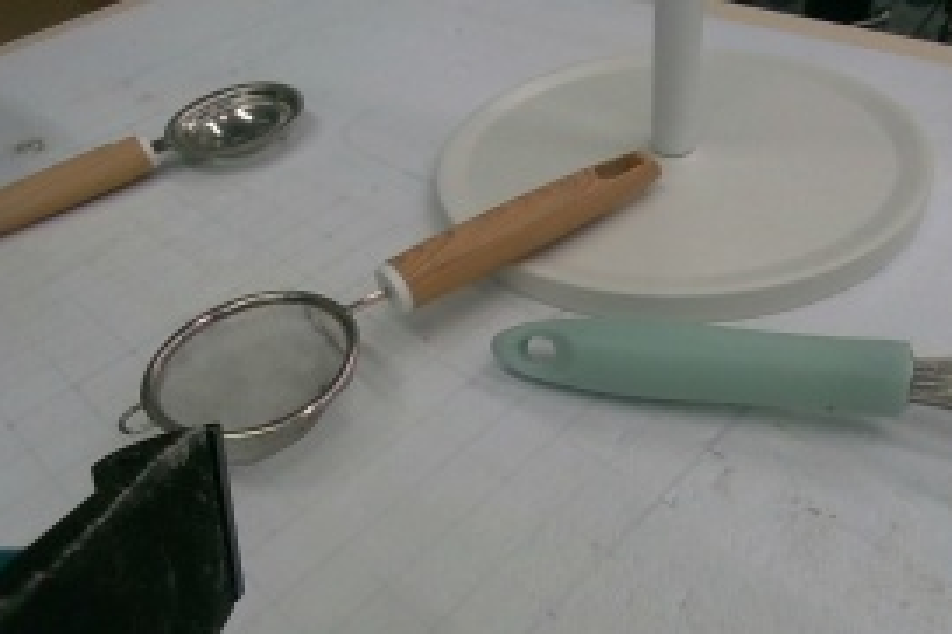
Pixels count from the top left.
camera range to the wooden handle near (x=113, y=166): 15 inches
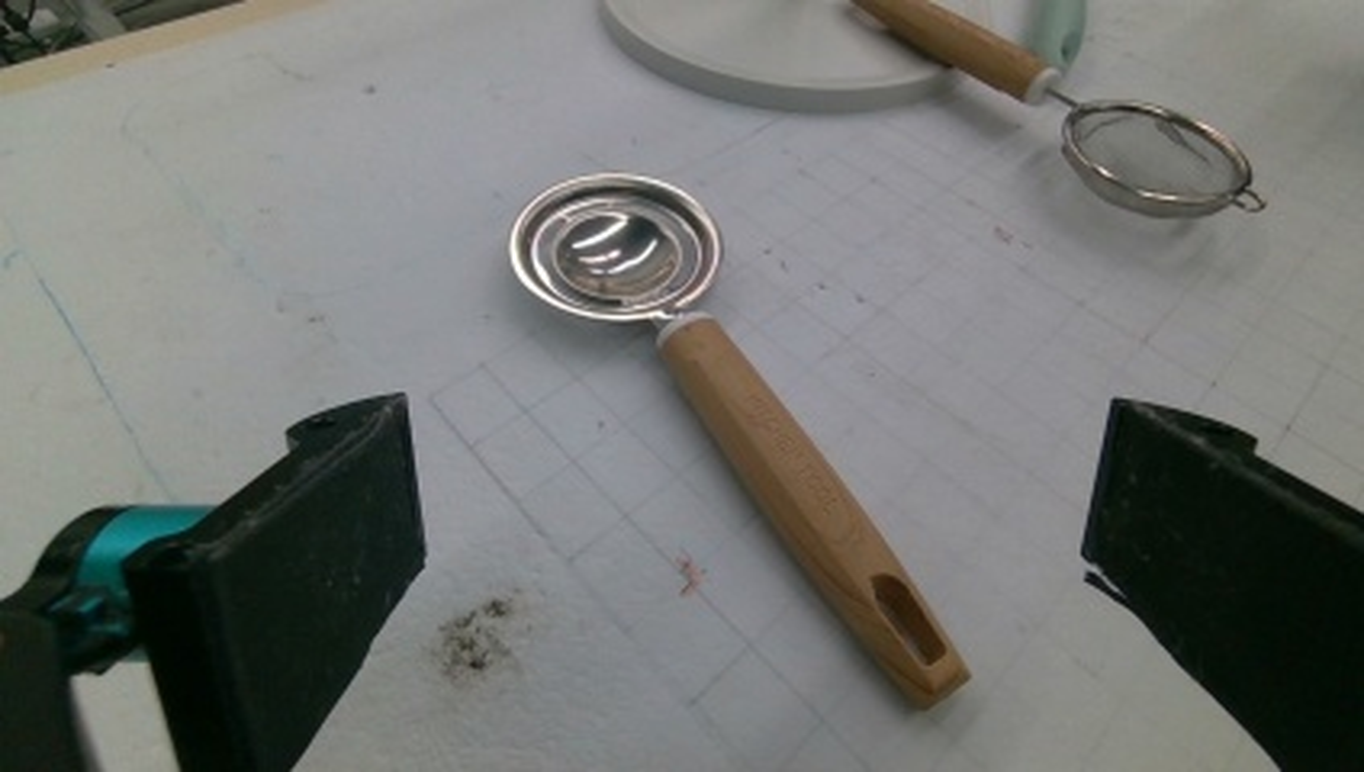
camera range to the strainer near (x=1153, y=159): 12 inches
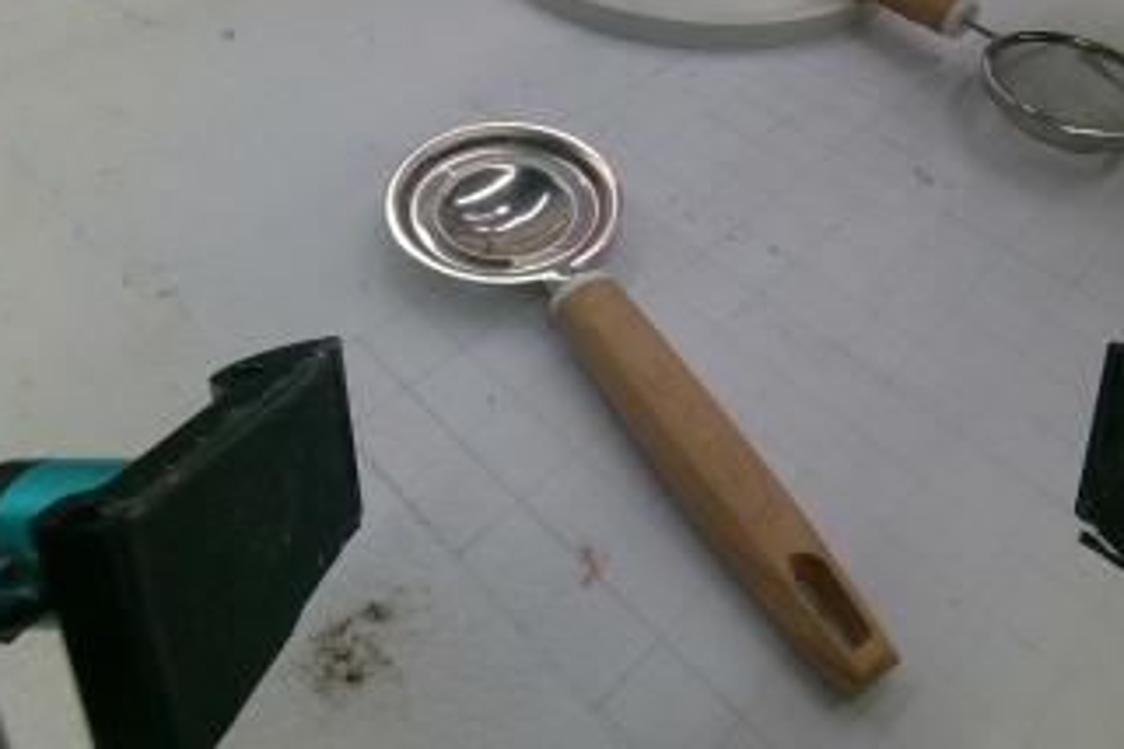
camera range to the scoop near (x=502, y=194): 9 inches
